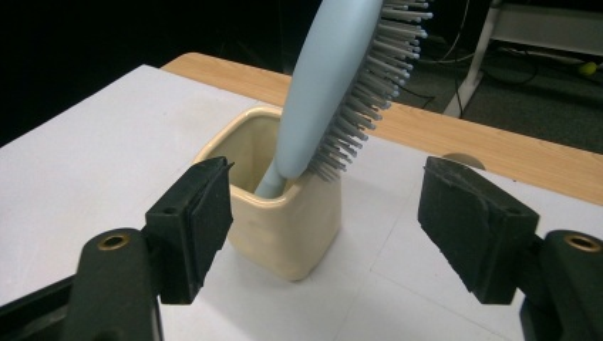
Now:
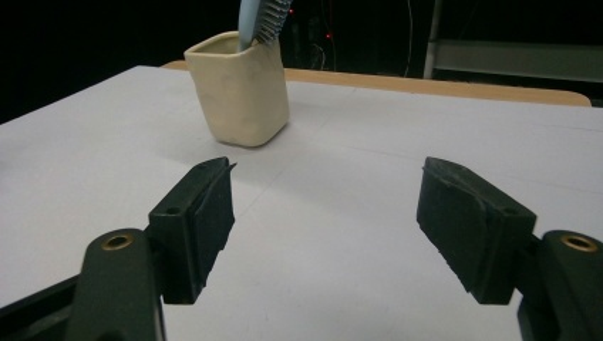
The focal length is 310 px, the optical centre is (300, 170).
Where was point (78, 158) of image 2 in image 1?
[63, 251]
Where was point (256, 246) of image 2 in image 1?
out of view
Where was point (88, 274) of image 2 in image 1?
on the gripper
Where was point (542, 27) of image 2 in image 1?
out of view
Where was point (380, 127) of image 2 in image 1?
hidden
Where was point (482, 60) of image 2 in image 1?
[555, 33]
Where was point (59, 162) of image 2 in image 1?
[38, 256]
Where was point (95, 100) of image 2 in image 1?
[91, 128]
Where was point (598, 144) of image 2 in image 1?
out of view
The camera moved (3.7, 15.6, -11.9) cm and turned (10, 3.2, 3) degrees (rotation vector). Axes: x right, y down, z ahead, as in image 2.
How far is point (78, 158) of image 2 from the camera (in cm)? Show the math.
Same point in image 1: (63, 251)
Lens distortion: small
Corrected for the turn = (63, 251) rotated by (-10, -3.2, -3) degrees = (23, 333)
Shift in y = 333 - 158 = 175 px
Pixels from centre = 333 - 170 = 163 px
Depth = (focal length * move down - pixels from centre * move ahead) / shift = (310 * 15.6 - 163 * (-11.9)) / 175 = (4836 - (-1939.7)) / 175 = 6775.7 / 175 = 38.7 cm
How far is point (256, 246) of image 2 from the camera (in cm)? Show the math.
Same point in image 1: out of view, so can't triangulate
Depth ≈ 24.1 cm
